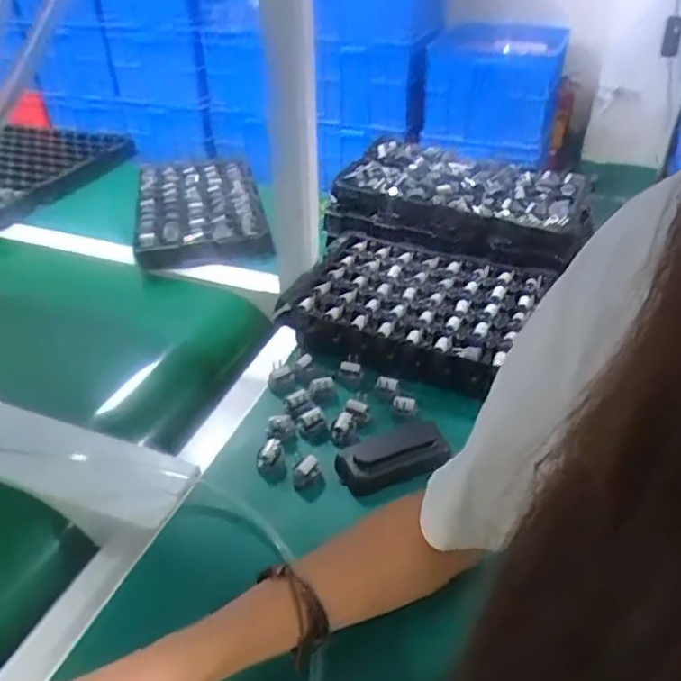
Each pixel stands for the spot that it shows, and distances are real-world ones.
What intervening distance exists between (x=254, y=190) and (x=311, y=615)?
78.9cm

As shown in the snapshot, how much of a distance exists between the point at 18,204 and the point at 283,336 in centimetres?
64.0

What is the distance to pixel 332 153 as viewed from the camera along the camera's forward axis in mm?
2083

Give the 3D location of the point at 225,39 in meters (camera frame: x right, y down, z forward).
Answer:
(-0.269, -0.704, 1.460)

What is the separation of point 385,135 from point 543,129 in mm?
535

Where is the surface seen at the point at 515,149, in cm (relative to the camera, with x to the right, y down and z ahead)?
(60.2, -65.4, 214.5)

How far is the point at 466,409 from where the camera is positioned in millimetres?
631

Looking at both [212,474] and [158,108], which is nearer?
[212,474]

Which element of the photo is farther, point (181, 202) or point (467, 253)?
point (181, 202)

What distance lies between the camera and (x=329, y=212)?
2.842 feet

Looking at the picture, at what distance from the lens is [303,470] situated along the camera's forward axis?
22.74 inches

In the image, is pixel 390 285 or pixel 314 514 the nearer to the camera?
pixel 314 514

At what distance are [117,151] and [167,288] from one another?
16.86 inches

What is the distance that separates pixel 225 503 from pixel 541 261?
0.467 metres

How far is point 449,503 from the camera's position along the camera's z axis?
409mm

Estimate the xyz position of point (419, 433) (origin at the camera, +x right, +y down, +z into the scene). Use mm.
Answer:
(77, 91, 610)

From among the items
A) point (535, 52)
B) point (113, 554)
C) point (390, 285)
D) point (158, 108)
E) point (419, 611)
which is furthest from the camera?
point (158, 108)

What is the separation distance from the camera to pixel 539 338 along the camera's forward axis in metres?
0.326

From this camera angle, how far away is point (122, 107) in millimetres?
2440

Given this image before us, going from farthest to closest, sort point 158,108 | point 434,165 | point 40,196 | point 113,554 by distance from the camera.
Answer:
1. point 158,108
2. point 40,196
3. point 434,165
4. point 113,554

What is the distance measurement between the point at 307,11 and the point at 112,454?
46.1 centimetres

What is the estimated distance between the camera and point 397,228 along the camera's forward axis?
2.709 ft

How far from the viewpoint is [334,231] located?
2.771 feet
